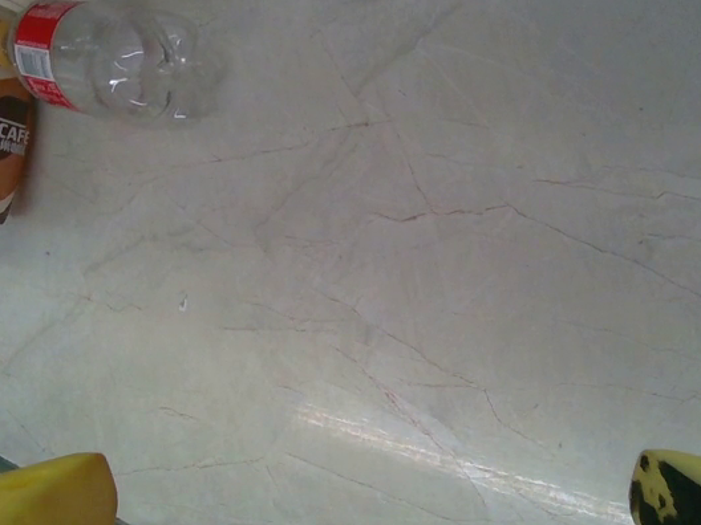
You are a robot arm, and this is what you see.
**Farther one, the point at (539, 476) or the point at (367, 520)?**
The point at (367, 520).

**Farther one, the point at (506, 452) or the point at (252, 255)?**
The point at (252, 255).

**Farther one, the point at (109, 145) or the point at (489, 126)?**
The point at (109, 145).

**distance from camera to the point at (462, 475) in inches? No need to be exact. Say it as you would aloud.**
Ten inches.

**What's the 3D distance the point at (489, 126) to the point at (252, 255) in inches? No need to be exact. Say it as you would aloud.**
Six inches.

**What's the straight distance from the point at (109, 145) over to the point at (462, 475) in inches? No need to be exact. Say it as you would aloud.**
Twelve inches.

